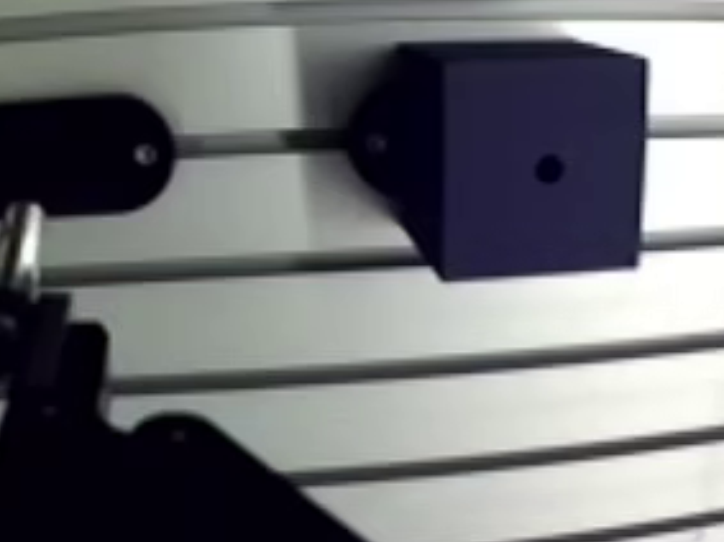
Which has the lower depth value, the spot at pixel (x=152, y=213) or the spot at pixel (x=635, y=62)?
The spot at pixel (x=635, y=62).
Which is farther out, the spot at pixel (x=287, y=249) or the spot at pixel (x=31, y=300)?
The spot at pixel (x=287, y=249).
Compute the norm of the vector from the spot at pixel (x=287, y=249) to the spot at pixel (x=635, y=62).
15.6 centimeters.
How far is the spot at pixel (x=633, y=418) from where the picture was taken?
44.7 centimeters.
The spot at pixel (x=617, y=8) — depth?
39.0 centimeters.
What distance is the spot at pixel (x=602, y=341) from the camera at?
43.1 centimeters.
